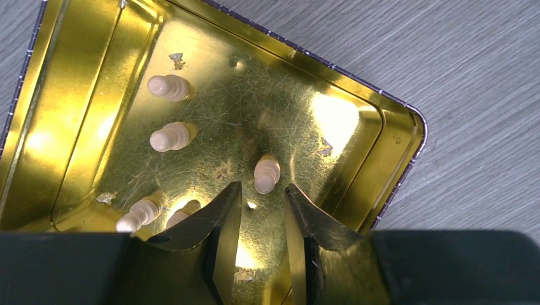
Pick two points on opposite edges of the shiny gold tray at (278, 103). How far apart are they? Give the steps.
True size ≈ 16.9 cm
Opposite edges: (22, 88), (386, 204)
Size in the image = √((386 − 22)² + (204 − 88)²) = 382 px
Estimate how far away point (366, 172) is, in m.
0.155
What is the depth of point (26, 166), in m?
0.144
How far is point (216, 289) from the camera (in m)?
0.075
